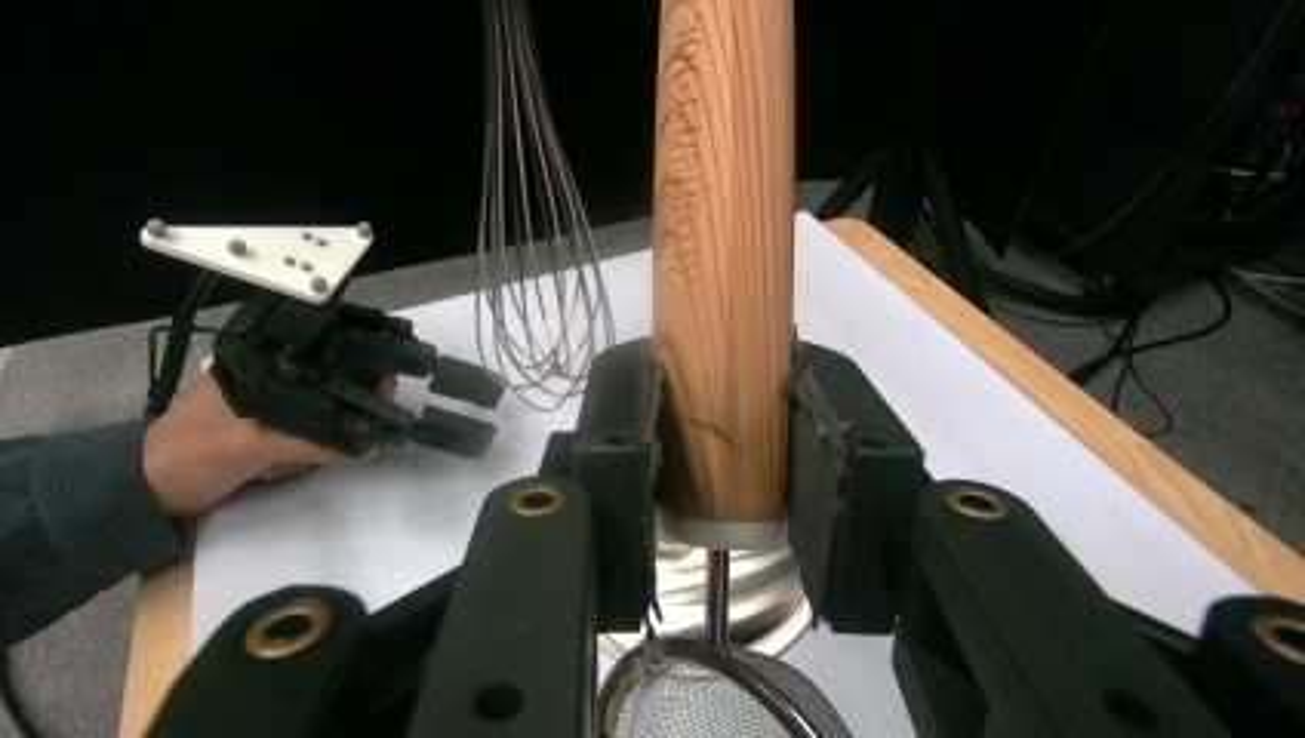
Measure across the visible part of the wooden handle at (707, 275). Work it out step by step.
Physical span ≈ 2.0 cm
Endpoints: (657, 275), (792, 275)
Span in pixels = 792 - 657 = 135 px
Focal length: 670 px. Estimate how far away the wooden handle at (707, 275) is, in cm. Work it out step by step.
Distance from the camera = focal length · physical span / span in pixels = 670 · 2.0 / 135 = 9.9 cm
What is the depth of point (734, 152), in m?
0.095
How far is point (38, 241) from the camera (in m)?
1.084
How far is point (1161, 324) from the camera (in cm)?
148.0
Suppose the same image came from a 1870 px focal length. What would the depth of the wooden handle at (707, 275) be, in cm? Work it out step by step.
Distance from the camera = focal length · physical span / span in pixels = 1870 · 2.0 / 135 = 27.7 cm
